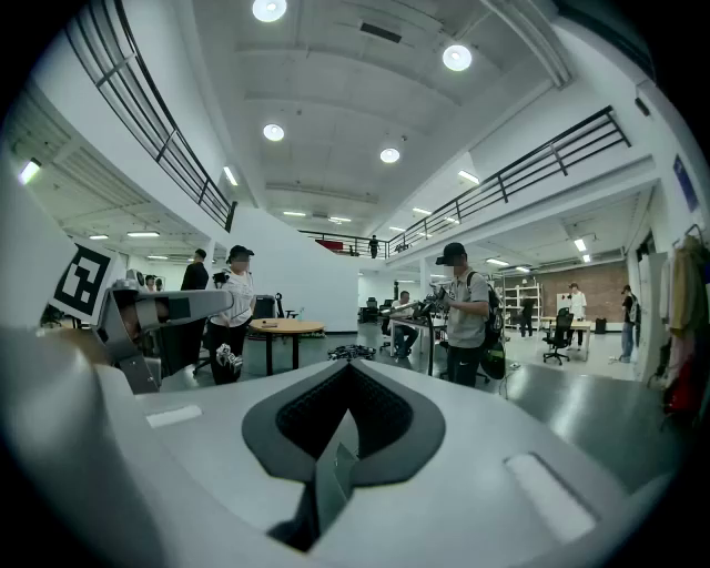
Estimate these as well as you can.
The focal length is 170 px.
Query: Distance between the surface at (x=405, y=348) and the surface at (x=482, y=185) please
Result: 11.5 ft.
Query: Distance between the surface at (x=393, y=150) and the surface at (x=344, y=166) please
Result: 7.2 ft.
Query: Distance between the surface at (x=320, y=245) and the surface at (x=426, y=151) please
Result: 13.5 ft.
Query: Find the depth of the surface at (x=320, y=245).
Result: 14.8 ft.
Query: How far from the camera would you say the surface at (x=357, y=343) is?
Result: 12.0 ft.
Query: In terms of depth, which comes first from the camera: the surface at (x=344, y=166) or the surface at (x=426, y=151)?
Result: The surface at (x=426, y=151).
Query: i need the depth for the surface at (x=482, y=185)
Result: 8.5 ft.
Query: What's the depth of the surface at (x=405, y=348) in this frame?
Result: 9.2 ft.
